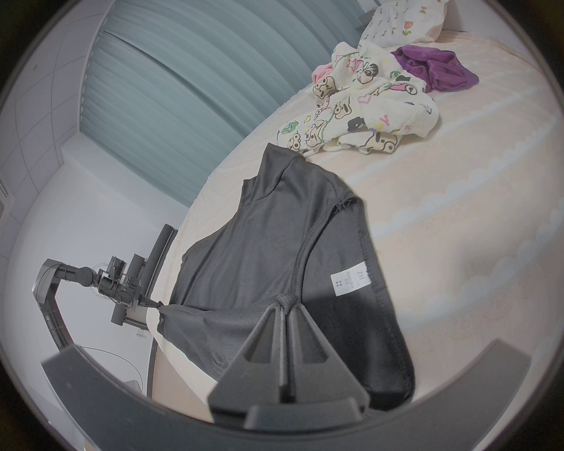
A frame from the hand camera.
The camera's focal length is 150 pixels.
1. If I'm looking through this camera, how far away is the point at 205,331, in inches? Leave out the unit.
7.3
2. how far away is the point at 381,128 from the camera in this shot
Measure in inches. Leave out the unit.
5.0
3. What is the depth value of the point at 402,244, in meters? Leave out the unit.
0.102
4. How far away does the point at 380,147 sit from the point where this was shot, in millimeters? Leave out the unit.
147
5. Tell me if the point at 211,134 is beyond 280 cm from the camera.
No
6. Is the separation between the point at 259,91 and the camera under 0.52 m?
No
